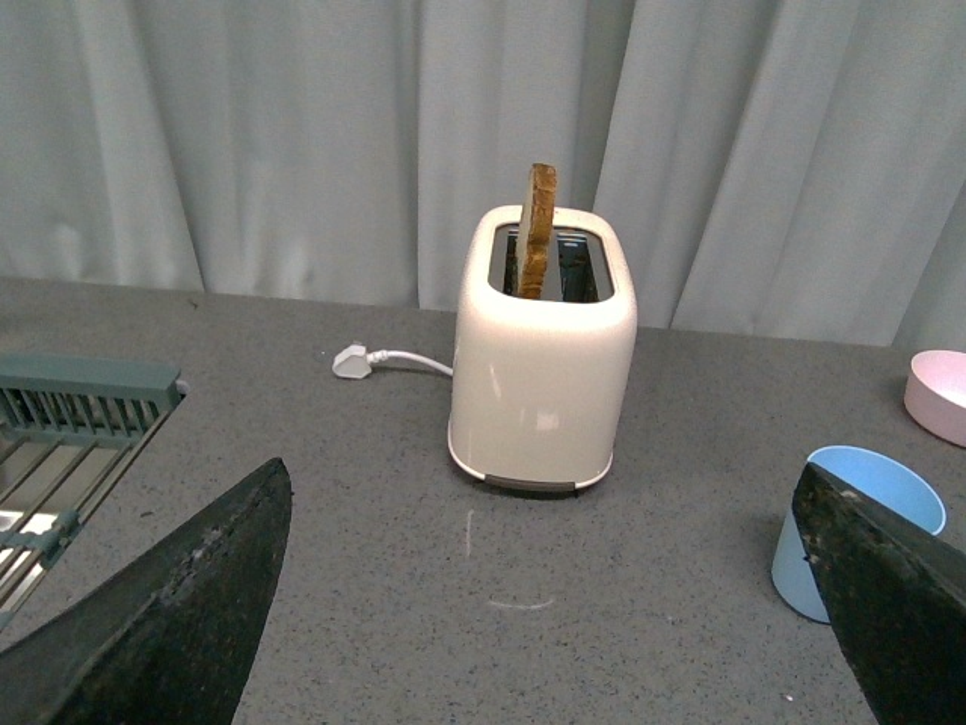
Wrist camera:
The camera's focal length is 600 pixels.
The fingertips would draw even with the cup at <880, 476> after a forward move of 23.4 cm.
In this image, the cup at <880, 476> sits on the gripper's right.
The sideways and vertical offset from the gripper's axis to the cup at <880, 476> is 25.9 cm right and 19.6 cm down.
